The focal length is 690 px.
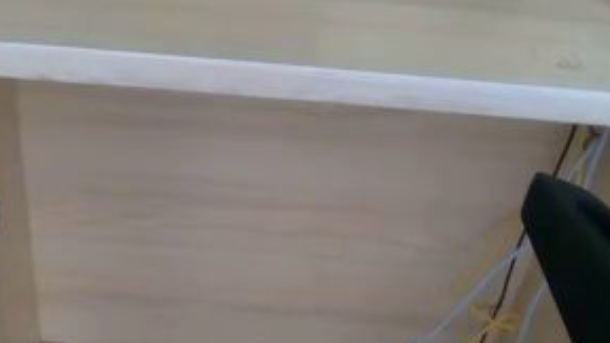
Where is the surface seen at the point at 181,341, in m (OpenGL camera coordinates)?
(-0.202, -0.276, -1.081)

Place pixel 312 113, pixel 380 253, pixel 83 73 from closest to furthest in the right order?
pixel 83 73 < pixel 312 113 < pixel 380 253

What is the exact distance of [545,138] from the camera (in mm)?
923

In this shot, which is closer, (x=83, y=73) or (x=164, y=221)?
(x=83, y=73)

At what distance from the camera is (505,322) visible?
42.62 inches

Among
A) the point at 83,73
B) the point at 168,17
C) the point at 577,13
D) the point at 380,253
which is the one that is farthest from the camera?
the point at 380,253

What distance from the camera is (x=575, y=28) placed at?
449 millimetres

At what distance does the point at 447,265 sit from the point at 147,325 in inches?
18.32

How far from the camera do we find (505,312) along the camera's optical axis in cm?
107.8

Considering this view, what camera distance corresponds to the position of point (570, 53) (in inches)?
16.35

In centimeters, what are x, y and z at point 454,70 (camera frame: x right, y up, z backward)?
(7.5, 5.2, -37.8)

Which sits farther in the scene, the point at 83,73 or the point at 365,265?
the point at 365,265

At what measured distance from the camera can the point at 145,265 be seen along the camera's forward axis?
0.982 metres

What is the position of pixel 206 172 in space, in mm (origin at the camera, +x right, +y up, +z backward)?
(-133, -3, -898)

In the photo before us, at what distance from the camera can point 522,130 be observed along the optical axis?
915 mm

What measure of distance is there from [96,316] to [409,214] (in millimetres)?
498

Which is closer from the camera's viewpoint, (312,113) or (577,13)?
(577,13)

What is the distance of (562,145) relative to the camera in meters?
0.927

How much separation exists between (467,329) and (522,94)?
2.589 ft

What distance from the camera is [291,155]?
896 millimetres

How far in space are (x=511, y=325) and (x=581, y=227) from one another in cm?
101.6

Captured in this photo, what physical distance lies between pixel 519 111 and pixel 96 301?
0.799 m

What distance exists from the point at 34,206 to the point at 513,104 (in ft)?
2.331
